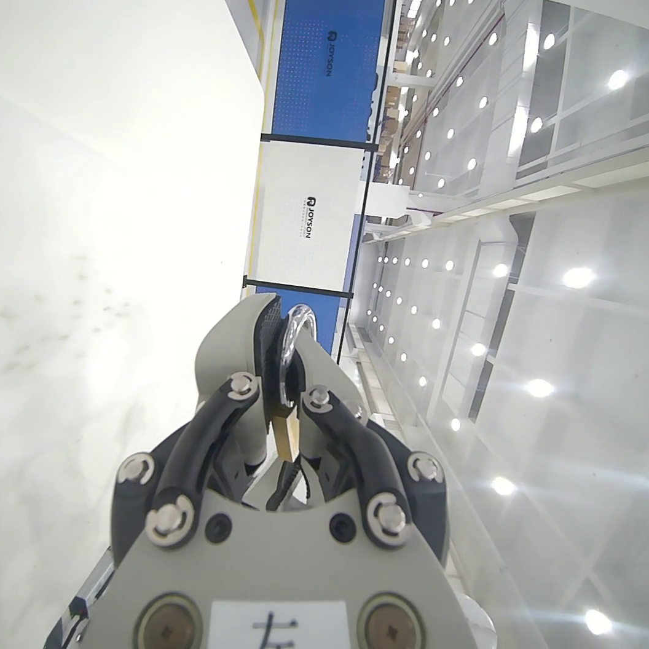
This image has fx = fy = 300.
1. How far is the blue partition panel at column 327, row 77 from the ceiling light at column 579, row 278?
around 4.018 m
